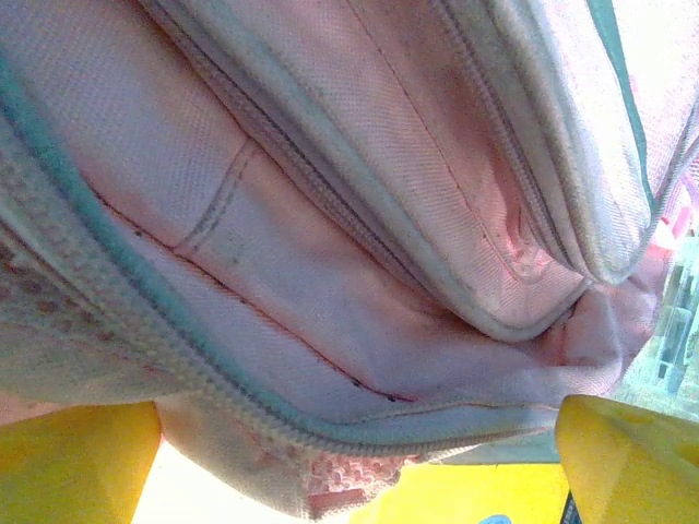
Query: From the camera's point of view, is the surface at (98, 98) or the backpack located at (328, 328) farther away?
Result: The backpack located at (328, 328).
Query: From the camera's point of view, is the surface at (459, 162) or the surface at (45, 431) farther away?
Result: The surface at (459, 162).
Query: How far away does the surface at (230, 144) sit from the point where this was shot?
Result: 3.3 inches.
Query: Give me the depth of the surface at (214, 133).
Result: 3.3 inches.
